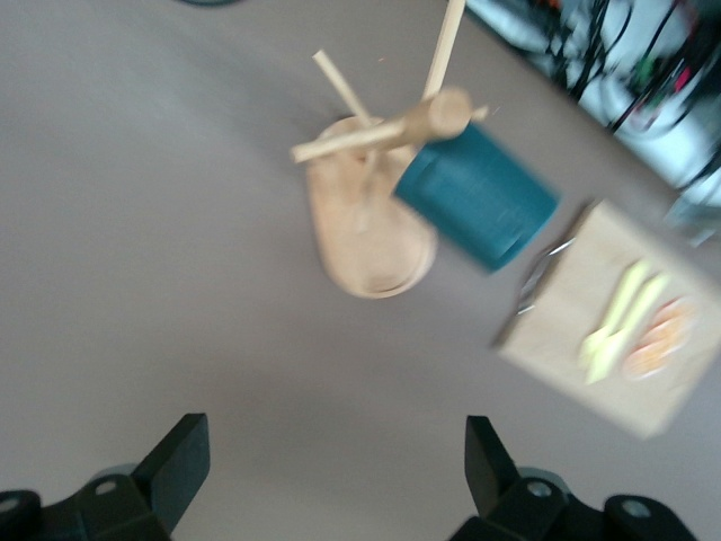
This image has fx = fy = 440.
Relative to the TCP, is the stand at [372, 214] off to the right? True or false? True
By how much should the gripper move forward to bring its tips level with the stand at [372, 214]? 37 centimetres
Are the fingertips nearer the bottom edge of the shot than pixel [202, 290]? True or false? True
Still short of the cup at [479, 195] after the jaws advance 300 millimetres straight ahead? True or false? False
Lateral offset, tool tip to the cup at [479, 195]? 8 centimetres right
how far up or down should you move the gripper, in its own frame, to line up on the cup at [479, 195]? 10 centimetres up
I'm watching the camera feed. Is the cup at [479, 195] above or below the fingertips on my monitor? Above
